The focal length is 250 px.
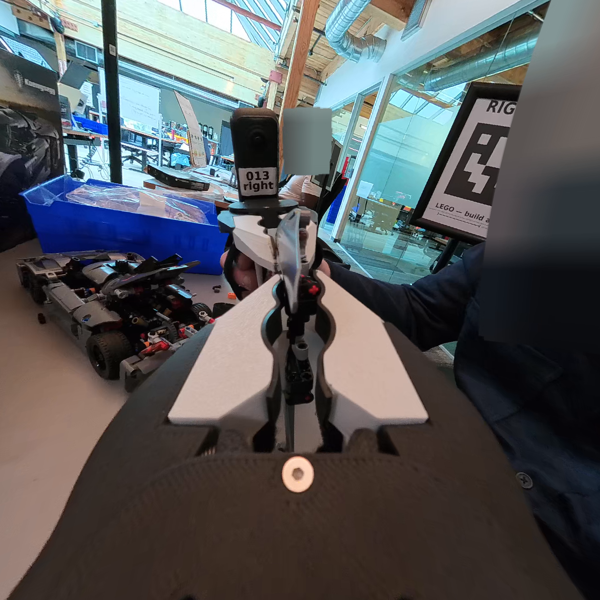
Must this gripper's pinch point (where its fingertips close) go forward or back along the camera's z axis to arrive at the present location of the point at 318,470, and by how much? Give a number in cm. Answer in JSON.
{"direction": "back", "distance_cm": 10.2}

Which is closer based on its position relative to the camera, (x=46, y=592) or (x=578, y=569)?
(x=46, y=592)

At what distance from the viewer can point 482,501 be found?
4.9 centimetres

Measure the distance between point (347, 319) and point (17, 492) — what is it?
0.240 m

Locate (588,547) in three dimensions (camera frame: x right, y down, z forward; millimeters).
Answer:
(249, 214, 217)

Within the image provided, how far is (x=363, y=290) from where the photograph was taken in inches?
15.54

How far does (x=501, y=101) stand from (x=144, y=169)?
1807 mm

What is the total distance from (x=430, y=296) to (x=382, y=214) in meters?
4.255

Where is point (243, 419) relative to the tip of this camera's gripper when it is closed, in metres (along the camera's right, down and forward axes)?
(-0.015, 0.047, -0.085)

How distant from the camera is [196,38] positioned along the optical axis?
4.929 meters

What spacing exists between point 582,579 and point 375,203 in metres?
4.511

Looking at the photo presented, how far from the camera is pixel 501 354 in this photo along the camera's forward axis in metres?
0.320

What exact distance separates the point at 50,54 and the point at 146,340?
7643 mm

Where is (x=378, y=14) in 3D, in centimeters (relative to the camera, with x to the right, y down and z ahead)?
(100.8, -365.6, 322.8)

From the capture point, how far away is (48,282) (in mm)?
276

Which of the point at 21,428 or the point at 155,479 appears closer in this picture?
the point at 155,479

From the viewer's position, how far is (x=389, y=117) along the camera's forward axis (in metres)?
3.814

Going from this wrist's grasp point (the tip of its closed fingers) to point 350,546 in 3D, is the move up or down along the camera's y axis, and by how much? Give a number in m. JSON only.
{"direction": "down", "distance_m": 0.055}

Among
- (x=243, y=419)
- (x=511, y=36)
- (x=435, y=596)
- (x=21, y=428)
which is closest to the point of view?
(x=435, y=596)

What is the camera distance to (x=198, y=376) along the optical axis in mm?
74

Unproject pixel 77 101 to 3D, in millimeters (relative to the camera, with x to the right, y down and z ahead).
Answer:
(-2141, -1912, 2424)

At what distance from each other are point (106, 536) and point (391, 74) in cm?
483.1

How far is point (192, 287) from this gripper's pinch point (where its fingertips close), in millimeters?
349

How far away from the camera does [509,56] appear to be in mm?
2551

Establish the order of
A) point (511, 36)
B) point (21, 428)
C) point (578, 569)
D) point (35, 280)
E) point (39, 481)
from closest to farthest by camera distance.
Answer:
point (39, 481), point (21, 428), point (578, 569), point (35, 280), point (511, 36)

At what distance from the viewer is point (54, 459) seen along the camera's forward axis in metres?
0.182

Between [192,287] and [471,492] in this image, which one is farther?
[192,287]
